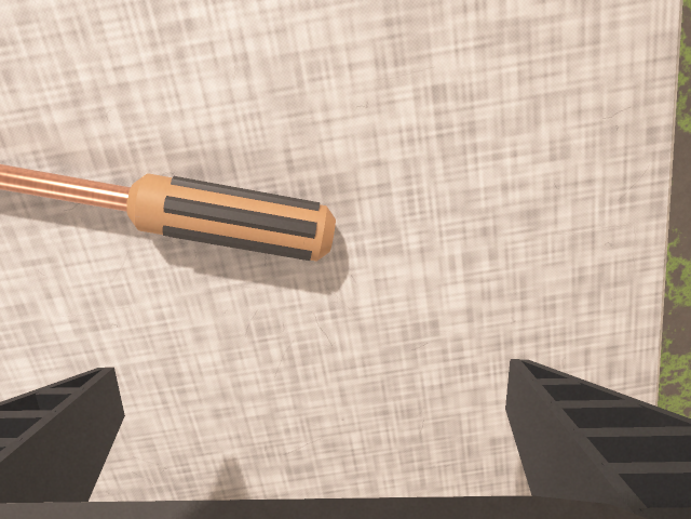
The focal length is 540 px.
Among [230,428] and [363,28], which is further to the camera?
[230,428]

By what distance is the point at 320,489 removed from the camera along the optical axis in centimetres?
19.1

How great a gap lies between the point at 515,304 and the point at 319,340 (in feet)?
0.203

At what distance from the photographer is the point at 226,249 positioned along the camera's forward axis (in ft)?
0.515

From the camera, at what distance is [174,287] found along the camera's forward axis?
0.161m

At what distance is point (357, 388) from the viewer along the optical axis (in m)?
0.176

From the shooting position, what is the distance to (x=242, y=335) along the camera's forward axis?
0.167 m

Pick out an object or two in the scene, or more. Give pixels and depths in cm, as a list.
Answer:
- screwdriver [195, 211]: 13.6 cm

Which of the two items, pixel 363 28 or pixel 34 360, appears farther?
pixel 34 360

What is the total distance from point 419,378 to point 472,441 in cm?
3.2

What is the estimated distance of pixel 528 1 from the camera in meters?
0.135

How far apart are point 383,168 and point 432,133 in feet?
0.052

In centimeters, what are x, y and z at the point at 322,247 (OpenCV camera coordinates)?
(-0.6, -0.3, 14.1)

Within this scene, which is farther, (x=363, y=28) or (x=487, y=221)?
(x=487, y=221)

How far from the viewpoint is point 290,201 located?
0.464 ft

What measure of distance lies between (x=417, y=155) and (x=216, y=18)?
0.062 meters

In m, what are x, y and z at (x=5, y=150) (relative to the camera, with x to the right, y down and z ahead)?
(-0.091, -0.029, 0.144)

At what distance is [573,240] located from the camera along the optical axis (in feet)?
0.524
